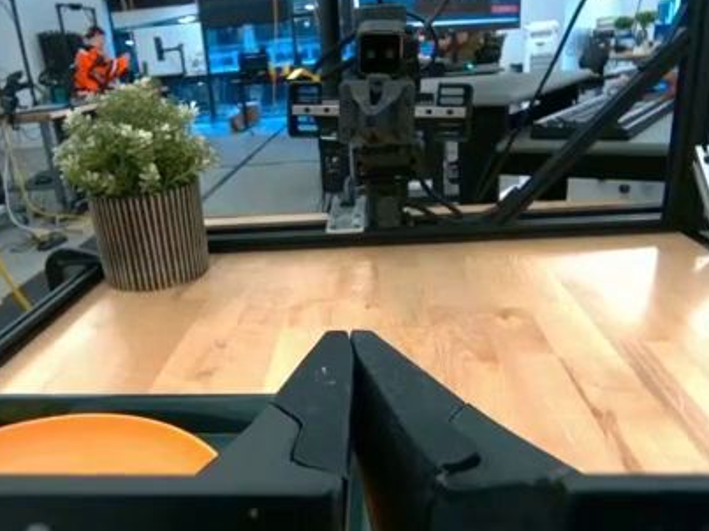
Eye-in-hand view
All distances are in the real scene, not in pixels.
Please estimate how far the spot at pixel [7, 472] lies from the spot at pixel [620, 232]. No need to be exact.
29 in
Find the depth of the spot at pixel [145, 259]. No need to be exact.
26 in
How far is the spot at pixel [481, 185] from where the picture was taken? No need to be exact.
43 in
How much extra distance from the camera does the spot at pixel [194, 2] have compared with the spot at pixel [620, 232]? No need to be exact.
179 in
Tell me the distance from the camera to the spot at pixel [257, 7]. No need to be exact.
210 in
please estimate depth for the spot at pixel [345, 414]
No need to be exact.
3 in
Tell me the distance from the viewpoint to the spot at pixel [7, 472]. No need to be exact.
13 in
